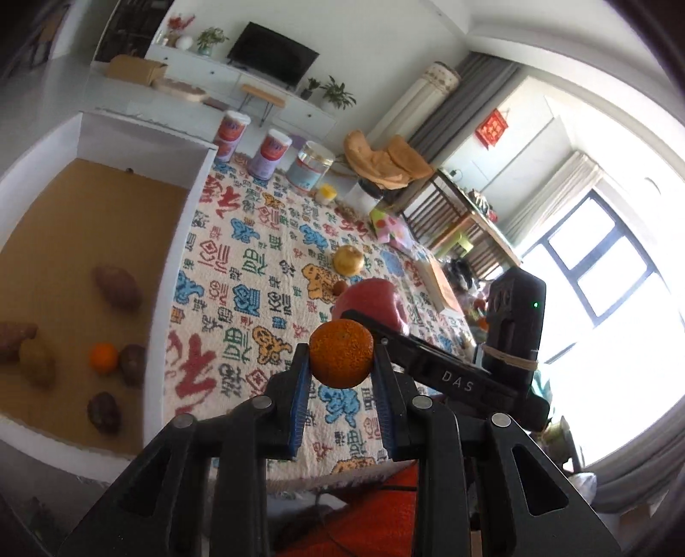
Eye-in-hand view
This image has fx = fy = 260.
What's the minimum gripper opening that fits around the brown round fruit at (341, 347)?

Approximately 2.8 cm

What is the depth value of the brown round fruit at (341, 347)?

Approximately 11.2 cm

